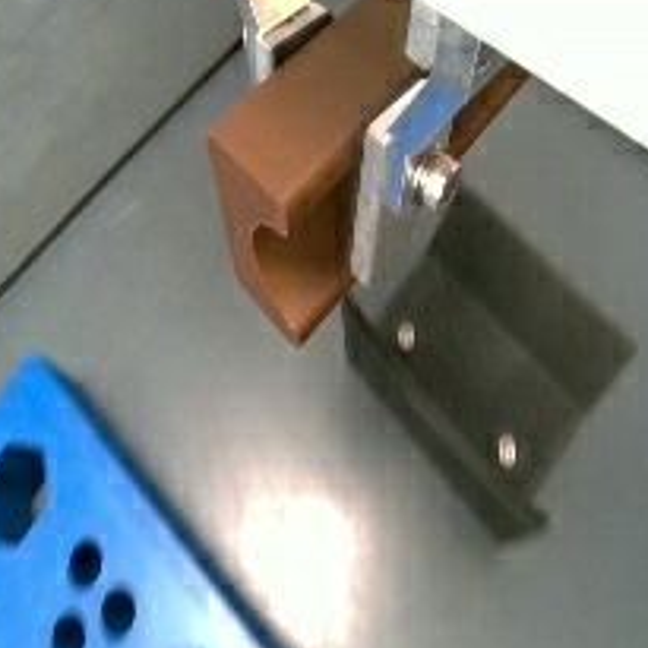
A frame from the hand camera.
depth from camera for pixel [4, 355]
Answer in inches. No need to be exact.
About 13 inches
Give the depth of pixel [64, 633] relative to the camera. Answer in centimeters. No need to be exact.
About 25 centimeters
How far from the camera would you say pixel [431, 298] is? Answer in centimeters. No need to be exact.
About 32 centimeters
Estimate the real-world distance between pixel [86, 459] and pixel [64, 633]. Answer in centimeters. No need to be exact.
About 7 centimeters
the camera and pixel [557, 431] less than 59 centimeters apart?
Yes
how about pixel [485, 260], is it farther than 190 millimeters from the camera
Yes
